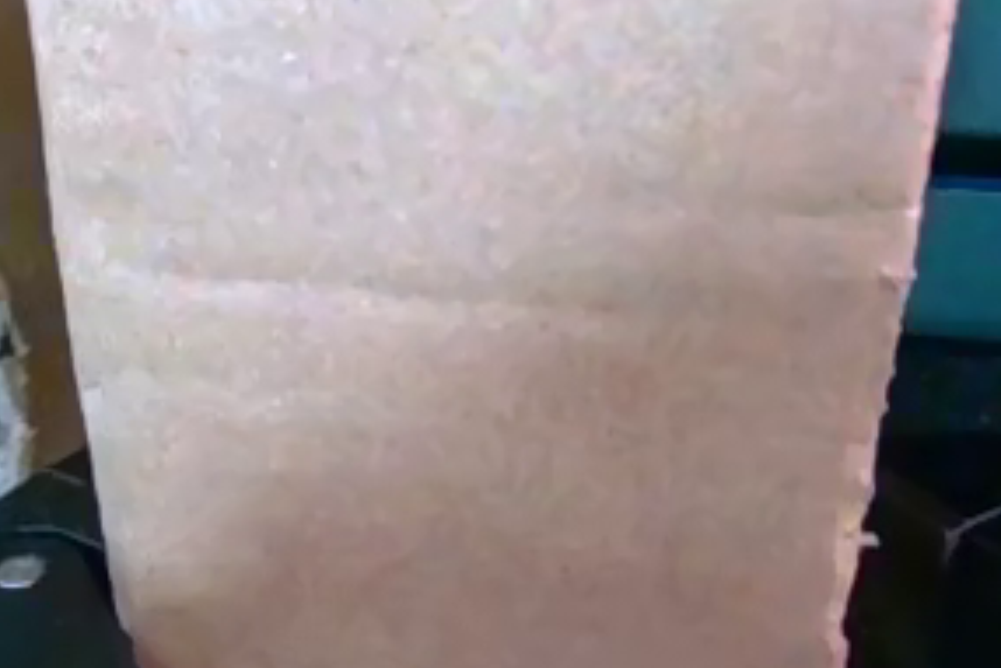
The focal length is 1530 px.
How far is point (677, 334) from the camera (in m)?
0.10
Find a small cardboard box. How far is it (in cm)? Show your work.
Pixel: (491, 267)
Edges: (75, 347), (915, 271)
Apparent size = sqrt((915 - 75)**2 + (347 - 271)**2) = 843 px
True size ~ 5.7 cm
Distance from the camera = focal length * true size / apparent size = 1530 * 5.7 / 843 = 10.3 cm
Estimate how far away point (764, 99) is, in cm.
9.4
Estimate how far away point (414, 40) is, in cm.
9.4
